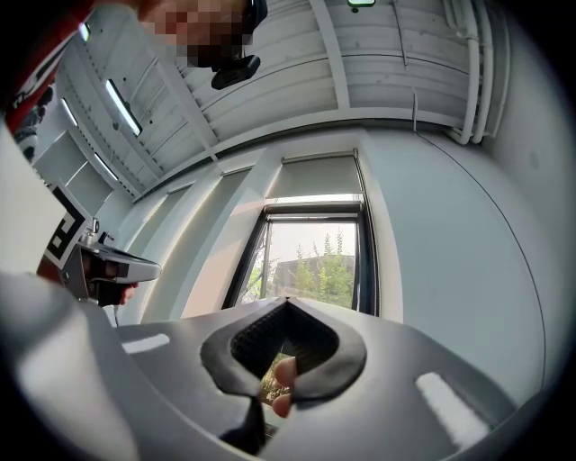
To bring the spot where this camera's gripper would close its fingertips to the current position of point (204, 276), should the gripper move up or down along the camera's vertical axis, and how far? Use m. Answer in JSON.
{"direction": "down", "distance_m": 0.163}

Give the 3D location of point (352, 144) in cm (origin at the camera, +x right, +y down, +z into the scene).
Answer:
(59.8, -78.7, 105.4)

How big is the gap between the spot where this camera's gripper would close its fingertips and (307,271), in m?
0.859

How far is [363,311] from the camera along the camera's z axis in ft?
1.597

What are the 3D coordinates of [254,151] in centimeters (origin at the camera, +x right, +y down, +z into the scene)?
(-35.7, -87.2, 136.3)

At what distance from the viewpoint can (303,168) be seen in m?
1.200

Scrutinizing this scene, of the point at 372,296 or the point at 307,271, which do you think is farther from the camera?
the point at 307,271

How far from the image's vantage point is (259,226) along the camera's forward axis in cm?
97.8

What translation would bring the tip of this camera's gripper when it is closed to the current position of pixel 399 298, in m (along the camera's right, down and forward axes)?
(0.320, 0.136, 0.187)

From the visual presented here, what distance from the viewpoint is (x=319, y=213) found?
3.021ft

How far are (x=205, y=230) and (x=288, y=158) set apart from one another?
1075 mm

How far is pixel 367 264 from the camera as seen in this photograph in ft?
1.961

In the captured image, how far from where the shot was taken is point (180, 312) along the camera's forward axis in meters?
0.439

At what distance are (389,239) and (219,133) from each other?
218.9 cm

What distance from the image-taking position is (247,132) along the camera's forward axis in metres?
1.300

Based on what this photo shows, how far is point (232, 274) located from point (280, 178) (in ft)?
2.976

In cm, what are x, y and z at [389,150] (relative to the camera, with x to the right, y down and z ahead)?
(68.1, -53.1, 70.4)

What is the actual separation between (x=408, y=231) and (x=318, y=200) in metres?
0.629

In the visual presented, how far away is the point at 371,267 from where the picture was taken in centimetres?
57.0

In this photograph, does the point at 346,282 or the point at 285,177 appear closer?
the point at 346,282

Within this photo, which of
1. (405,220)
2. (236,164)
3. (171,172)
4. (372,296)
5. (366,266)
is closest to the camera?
(405,220)

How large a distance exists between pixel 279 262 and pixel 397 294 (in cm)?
79.5

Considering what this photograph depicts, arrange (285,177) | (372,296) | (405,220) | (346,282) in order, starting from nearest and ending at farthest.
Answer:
(405,220), (372,296), (346,282), (285,177)

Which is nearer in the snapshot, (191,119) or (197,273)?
(197,273)

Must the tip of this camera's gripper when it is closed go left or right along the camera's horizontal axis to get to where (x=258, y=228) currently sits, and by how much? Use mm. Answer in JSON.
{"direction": "left", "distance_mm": 194}

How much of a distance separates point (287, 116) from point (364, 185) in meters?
1.121

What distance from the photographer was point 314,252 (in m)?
0.946
